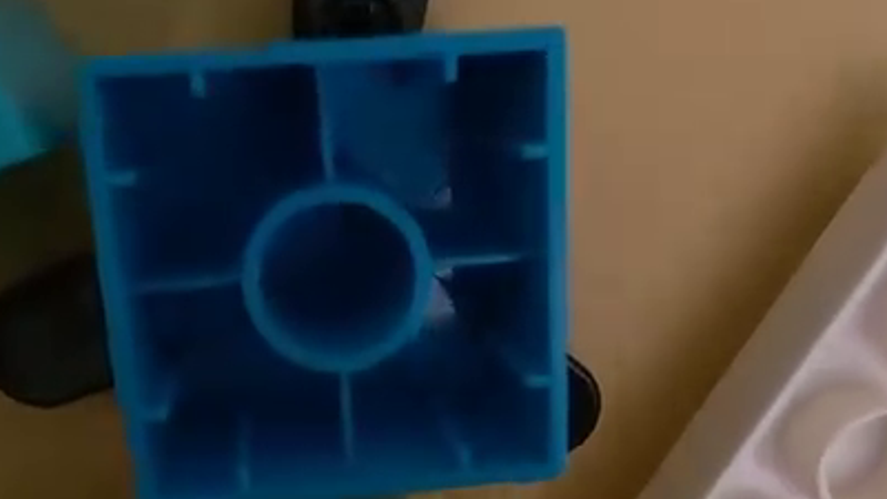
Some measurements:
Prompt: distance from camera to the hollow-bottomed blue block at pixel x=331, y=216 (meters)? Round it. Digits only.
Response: 0.07

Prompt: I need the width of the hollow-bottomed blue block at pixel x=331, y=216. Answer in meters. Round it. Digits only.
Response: 0.03

